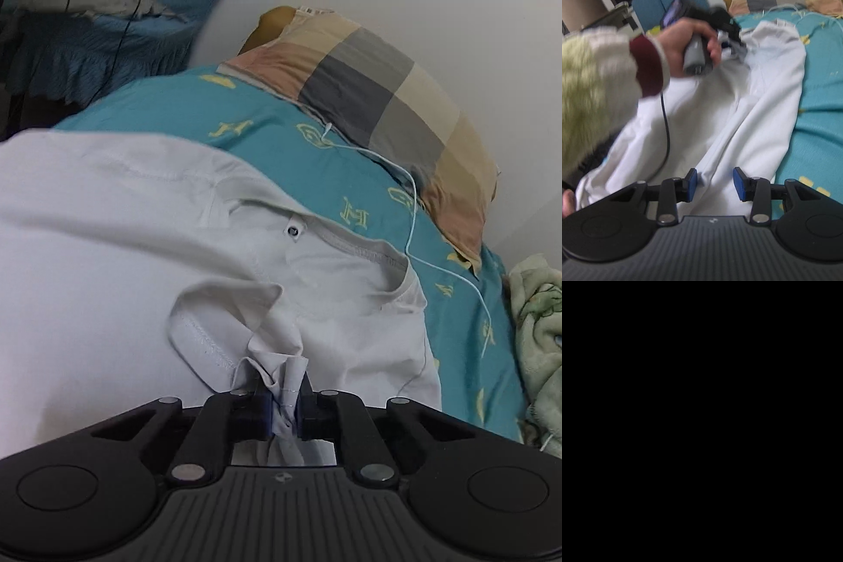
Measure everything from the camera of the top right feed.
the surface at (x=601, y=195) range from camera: 219 millimetres.
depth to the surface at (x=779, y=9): 537 millimetres.
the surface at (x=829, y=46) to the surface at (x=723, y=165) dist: 422 millimetres.
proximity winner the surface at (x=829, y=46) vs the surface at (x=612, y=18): The surface at (x=829, y=46).
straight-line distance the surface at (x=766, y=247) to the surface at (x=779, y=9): 923 millimetres.
